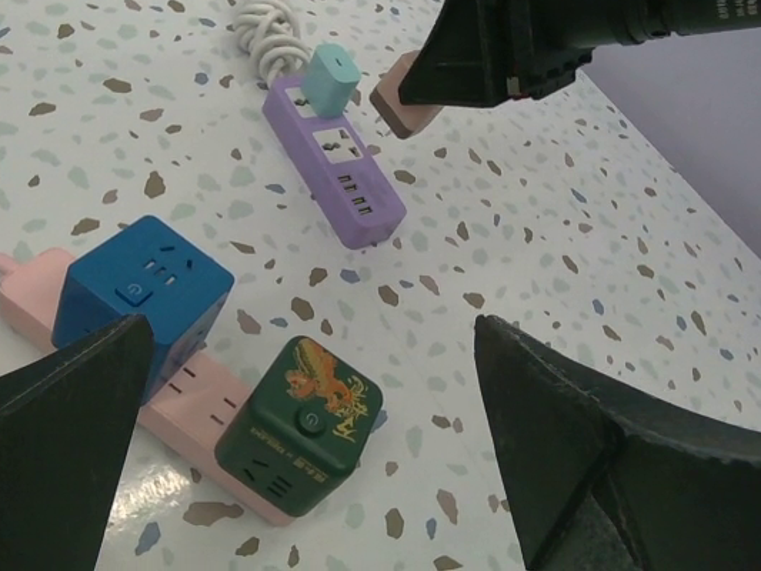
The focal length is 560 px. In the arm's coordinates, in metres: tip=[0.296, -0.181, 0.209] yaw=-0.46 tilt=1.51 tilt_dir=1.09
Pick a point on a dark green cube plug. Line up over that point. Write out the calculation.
Dark green cube plug: pixel (293, 444)
Spot straight below the gripper: (200, 497)
Error right in the picture ≈ 0.026 m
Error up in the picture ≈ 0.005 m
Picture right, in the arm's axes = (cos(yaw), sin(yaw)) = (cos(-0.46), sin(-0.46)) = (0.896, -0.444)
Picture up, in the arm's axes = (-sin(yaw), cos(yaw)) = (0.444, 0.896)
Move = error right * picture right + error up * picture up = 0.026 * (0.896, -0.444) + 0.005 * (0.444, 0.896) = (0.026, -0.007) m
Goal = tip + move = (0.296, -0.181) + (0.026, -0.007) = (0.322, -0.188) m
Length of the move = sqrt(0.026^2 + (-0.007)^2) = 0.027 m
Already lined up (within 0.02 m)? 0.027 >= 0.02, so no
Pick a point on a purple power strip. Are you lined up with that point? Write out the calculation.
Purple power strip: pixel (363, 207)
Spot straight below the gripper: (200, 497)
Error right in the picture ≈ 0.087 m
Error up in the picture ≈ 0.203 m
Picture right, in the arm's axes = (cos(yaw), sin(yaw)) = (cos(-0.46), sin(-0.46)) = (0.896, -0.444)
Picture up, in the arm's axes = (-sin(yaw), cos(yaw)) = (0.444, 0.896)
Move = error right * picture right + error up * picture up = 0.087 * (0.896, -0.444) + 0.203 * (0.444, 0.896) = (0.168, 0.143) m
Goal = tip + move = (0.296, -0.181) + (0.168, 0.143) = (0.464, -0.038) m
Length of the move = sqrt(0.168^2 + 0.143^2) = 0.221 m
Lined up (within 0.02 m)? 0.221 >= 0.02, so no
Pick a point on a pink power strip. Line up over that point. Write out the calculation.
Pink power strip: pixel (176, 416)
Spot straight below the gripper: (200, 497)
Error right in the picture ≈ -0.022 m
Error up in the picture ≈ 0.030 m
Picture right, in the arm's axes = (cos(yaw), sin(yaw)) = (cos(-0.46), sin(-0.46)) = (0.896, -0.444)
Picture up, in the arm's axes = (-sin(yaw), cos(yaw)) = (0.444, 0.896)
Move = error right * picture right + error up * picture up = -0.022 * (0.896, -0.444) + 0.030 * (0.444, 0.896) = (-0.006, 0.037) m
Goal = tip + move = (0.296, -0.181) + (-0.006, 0.037) = (0.290, -0.144) m
Length of the move = sqrt((-0.006)^2 + 0.037^2) = 0.037 m
Already lined up (within 0.02 m)? 0.037 >= 0.02, so no
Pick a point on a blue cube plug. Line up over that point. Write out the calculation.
Blue cube plug: pixel (330, 80)
Spot straight below the gripper: (200, 497)
Error right in the picture ≈ 0.047 m
Error up in the picture ≈ 0.288 m
Picture right, in the arm's axes = (cos(yaw), sin(yaw)) = (cos(-0.46), sin(-0.46)) = (0.896, -0.444)
Picture up, in the arm's axes = (-sin(yaw), cos(yaw)) = (0.444, 0.896)
Move = error right * picture right + error up * picture up = 0.047 * (0.896, -0.444) + 0.288 * (0.444, 0.896) = (0.170, 0.237) m
Goal = tip + move = (0.296, -0.181) + (0.170, 0.237) = (0.466, 0.056) m
Length of the move = sqrt(0.170^2 + 0.237^2) = 0.292 m
Already lined up (within 0.02 m)? 0.292 >= 0.02, so no
